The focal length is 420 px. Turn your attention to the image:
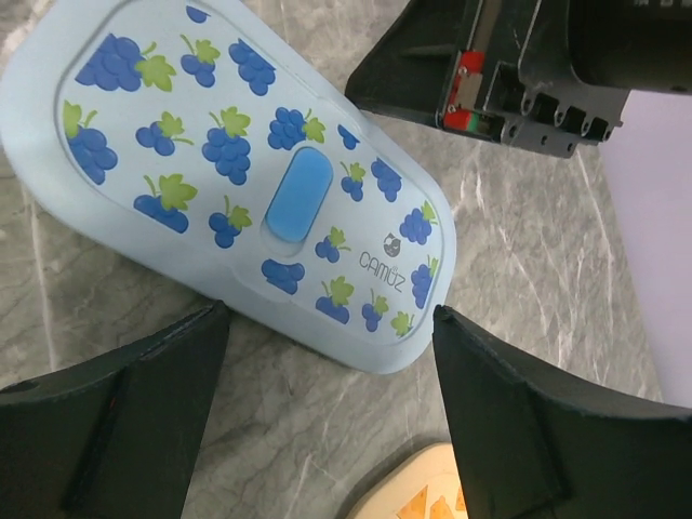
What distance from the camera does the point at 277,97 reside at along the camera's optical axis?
0.163 meters

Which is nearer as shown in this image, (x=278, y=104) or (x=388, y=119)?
(x=278, y=104)

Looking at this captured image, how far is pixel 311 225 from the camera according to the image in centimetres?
16.9

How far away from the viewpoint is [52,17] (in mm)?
120

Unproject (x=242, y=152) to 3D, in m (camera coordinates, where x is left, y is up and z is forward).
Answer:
(0.037, 0.039, 0.152)

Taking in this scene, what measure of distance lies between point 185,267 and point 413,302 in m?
0.109

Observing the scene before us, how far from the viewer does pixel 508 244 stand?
0.267 metres

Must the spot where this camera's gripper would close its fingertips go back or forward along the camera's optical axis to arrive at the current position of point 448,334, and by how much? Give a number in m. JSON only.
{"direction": "back", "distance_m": 0.021}

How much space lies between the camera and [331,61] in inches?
7.56

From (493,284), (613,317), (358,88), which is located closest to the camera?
(358,88)

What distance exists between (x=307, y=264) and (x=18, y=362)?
9.5 cm

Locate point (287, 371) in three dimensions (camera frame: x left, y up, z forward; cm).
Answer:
(2.3, -4.4, 16.9)

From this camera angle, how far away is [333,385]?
0.182 metres

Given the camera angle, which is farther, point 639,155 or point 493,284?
point 639,155

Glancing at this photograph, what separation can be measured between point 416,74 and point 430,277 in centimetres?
9.7

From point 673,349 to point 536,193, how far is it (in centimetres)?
28.0

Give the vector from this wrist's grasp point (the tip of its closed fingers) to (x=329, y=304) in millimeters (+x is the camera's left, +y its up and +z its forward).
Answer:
(0, 1, 23)

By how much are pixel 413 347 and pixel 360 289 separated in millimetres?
44

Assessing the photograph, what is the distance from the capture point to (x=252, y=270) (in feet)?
0.499

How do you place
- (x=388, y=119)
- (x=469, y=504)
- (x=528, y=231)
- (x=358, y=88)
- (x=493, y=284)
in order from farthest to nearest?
1. (x=528, y=231)
2. (x=493, y=284)
3. (x=388, y=119)
4. (x=358, y=88)
5. (x=469, y=504)

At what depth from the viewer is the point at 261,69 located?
159 mm

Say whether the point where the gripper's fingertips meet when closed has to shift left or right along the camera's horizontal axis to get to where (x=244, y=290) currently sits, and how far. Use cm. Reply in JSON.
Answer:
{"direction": "left", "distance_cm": 2.9}

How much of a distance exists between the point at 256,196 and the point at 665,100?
1.211 feet

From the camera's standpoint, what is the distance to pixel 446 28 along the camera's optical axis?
14.6cm

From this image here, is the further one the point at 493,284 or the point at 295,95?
the point at 493,284

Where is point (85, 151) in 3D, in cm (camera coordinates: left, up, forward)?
(7.6, 3.2, 12.3)

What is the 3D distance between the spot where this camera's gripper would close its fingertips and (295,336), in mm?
21
